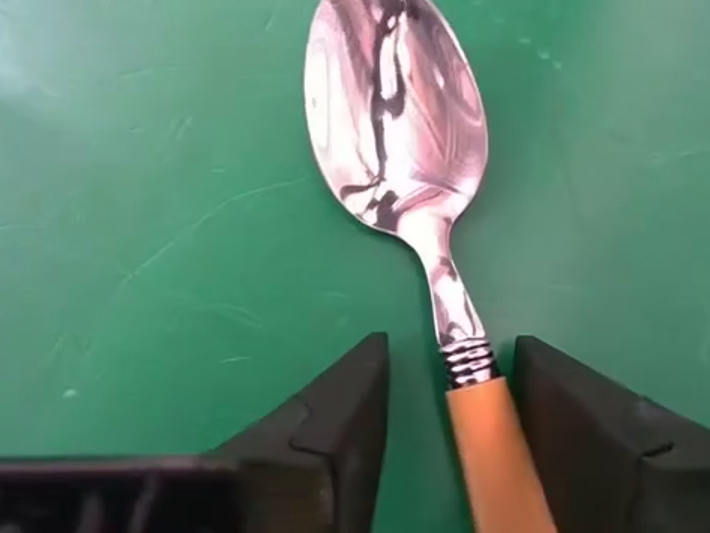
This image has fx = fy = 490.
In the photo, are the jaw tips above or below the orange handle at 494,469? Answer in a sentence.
In the photo, the jaw tips are above the orange handle at 494,469.
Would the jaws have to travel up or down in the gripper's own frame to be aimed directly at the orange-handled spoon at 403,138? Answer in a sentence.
In the end effector's frame, pointing straight at the orange-handled spoon at 403,138 requires the gripper to move up.
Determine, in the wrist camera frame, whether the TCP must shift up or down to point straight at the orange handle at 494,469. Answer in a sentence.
In the camera picture, the vertical way to aim at the orange handle at 494,469 is down.
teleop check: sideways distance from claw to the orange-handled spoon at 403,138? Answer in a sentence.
The left-right offset of the orange-handled spoon at 403,138 with respect to the end effector is 1.1 cm to the left.
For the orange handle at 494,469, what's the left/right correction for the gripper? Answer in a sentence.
The lateral move that lines the hand up with the orange handle at 494,469 is 0.6 cm to the right.
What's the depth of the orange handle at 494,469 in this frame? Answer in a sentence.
Along the camera's viewing axis, the orange handle at 494,469 is 9.0 cm out.
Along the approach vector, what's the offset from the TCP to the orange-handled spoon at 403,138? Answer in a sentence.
Ignoring sideways offset, the orange-handled spoon at 403,138 is ahead of the fingertips along the gripper's axis by 0.9 cm.
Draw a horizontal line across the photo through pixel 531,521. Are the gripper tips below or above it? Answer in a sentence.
In the photo, the gripper tips are above pixel 531,521.
